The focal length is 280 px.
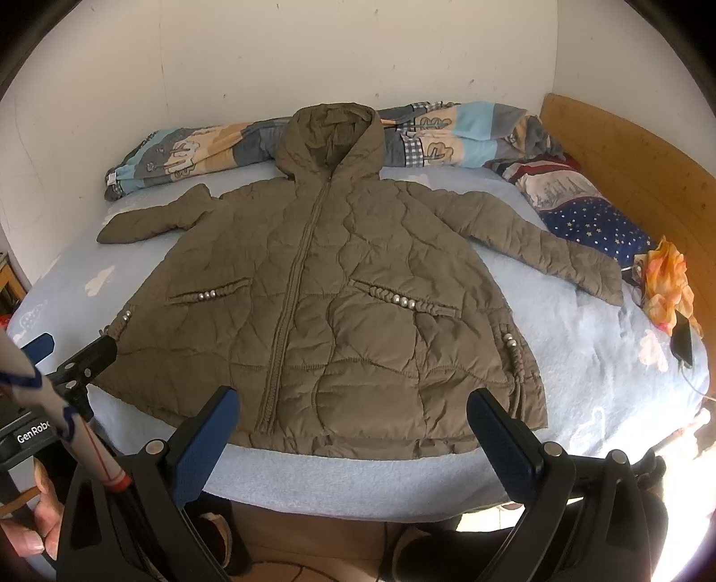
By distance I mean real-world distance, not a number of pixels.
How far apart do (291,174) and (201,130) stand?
2.335ft

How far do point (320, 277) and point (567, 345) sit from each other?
363 mm

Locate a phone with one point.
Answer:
(683, 343)

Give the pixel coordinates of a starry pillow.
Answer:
[591,215]

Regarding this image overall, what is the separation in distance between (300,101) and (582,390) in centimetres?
141.0

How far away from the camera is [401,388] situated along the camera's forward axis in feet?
0.792

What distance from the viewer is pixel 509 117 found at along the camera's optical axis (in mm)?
609

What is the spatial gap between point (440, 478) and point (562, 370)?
0.217 meters

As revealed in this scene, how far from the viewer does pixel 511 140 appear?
0.659 meters

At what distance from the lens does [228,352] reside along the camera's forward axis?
27.1 centimetres

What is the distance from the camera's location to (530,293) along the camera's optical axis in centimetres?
37.4

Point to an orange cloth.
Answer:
(667, 278)

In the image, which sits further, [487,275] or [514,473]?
[487,275]

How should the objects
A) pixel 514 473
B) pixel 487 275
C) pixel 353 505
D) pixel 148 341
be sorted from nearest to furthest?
1. pixel 514 473
2. pixel 353 505
3. pixel 148 341
4. pixel 487 275

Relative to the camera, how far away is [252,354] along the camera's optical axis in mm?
268

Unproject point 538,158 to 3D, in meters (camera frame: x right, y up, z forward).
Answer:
(0.666, 0.542, 0.712)

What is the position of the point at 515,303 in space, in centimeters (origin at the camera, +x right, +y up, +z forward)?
(24.1, 0.9, 35.9)

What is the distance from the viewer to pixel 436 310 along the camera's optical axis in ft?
1.010

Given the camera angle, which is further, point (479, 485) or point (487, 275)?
point (487, 275)

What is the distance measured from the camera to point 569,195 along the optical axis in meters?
0.551
